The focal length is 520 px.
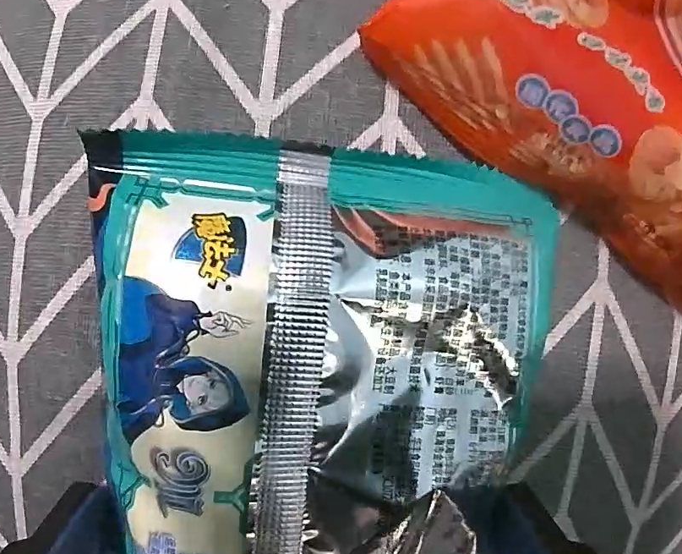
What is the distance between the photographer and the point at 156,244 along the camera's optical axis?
8.6cm

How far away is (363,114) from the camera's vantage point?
0.115m

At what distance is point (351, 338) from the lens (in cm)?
9.0

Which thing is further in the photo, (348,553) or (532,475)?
(532,475)

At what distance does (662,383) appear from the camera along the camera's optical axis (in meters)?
0.120

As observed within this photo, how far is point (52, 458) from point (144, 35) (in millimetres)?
106

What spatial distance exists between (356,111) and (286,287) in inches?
1.95

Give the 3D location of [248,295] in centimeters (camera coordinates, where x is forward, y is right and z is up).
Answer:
(8.7, -1.6, -0.3)

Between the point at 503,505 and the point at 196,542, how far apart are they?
0.061 meters

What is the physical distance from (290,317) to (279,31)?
71 millimetres

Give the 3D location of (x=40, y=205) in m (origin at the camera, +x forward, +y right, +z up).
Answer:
(0.108, -0.071, 0.019)

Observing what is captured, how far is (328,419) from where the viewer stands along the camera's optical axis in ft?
0.293

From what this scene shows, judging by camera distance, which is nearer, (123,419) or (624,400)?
(123,419)

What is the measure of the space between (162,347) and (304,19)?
84mm

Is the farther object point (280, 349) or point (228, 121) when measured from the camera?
point (228, 121)

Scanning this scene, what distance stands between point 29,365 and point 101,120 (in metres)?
0.061

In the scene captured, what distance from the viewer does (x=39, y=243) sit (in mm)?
108

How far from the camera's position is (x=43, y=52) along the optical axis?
110 millimetres

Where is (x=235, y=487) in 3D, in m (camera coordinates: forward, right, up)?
(0.086, -0.019, -0.038)

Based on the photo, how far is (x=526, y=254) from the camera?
97mm

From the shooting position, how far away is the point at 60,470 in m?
0.106
